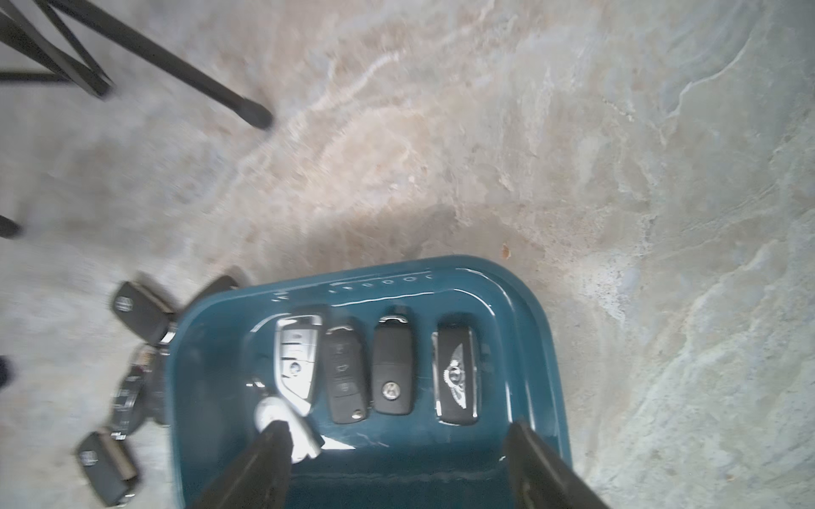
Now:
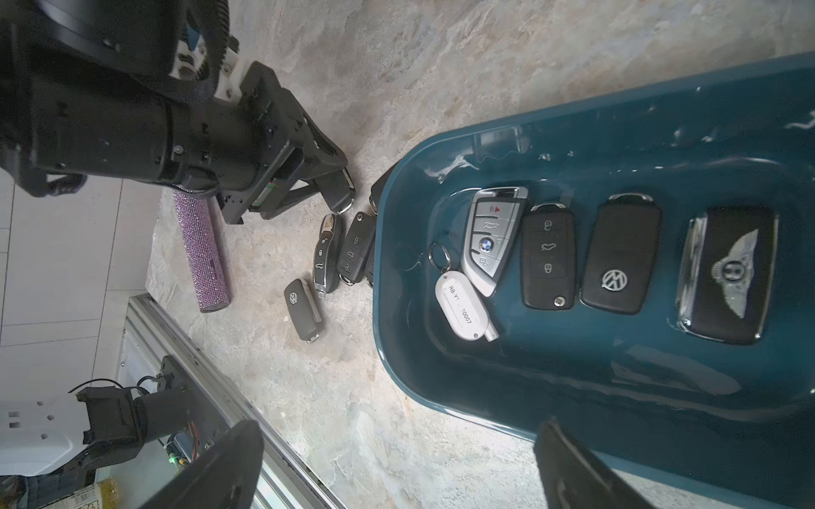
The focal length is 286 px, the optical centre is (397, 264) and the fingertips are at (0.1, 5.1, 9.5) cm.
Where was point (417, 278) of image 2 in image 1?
[237, 407]
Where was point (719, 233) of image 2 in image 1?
[444, 347]
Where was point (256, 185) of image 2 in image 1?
out of view
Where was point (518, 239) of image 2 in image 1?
[320, 362]
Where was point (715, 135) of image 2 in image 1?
[430, 279]
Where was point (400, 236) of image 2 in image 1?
[208, 371]
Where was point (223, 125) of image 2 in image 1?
out of view
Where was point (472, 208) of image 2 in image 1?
[277, 336]
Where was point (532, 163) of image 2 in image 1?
[323, 293]
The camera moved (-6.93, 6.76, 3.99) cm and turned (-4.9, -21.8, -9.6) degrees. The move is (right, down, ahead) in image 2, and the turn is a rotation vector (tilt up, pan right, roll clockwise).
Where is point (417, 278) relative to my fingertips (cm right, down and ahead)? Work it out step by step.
In image 1: (237, 407)
Lens distortion: small
Without the rotation = (237, 407) rotated by (4.9, 21.8, 9.6) degrees = (347, 346)
Parallax in x = 347 - 417 = -70 px
Pixels from centre = 347 - 397 = -50 px
Depth = (focal length · move right - pixels from centre · move ahead) / parallax = (286 · (-6.93) - (-50) · 3.99) / (-70) = (-1981.98 - (-199.5)) / (-70) = -1782.48 / (-70) = 25.5 cm
Right of the camera = (x - centre x) · depth / focal length = (417 - 397) · 25.5 / 286 = 1.8 cm
Down from the camera = (y - centre y) · depth / focal length = (278 - 264) · 25.5 / 286 = 1.2 cm
From the fingertips = (right, down, depth) - fingertips = (1.8, 1.2, 25.5) - (0.1, 5.1, 9.5) = (1.7, -3.9, 16.0) cm
Between the fingers? no
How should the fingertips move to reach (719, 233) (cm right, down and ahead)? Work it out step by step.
In image 1: (444, 347)
Lens distortion: small
Without the rotation = (444, 347) rotated by (4.9, 21.8, 9.6) degrees = (551, 348)
Parallax in x = 551 - 719 = -168 px
Pixels from centre = 551 - 397 = 154 px
Depth = (focal length · move right - pixels from centre · move ahead) / parallax = (286 · (-6.93) - 154 · 3.99) / (-168) = (-1981.98 - 614.46) / (-168) = -2596.44 / (-168) = 15.5 cm
Right of the camera ≈ 17.6 cm
Down from the camera ≈ -1.6 cm
From the fingertips = (right, down, depth) - fingertips = (17.6, -1.6, 15.5) - (0.1, 5.1, 9.5) = (17.5, -6.7, 6.0) cm
Between the fingers? no
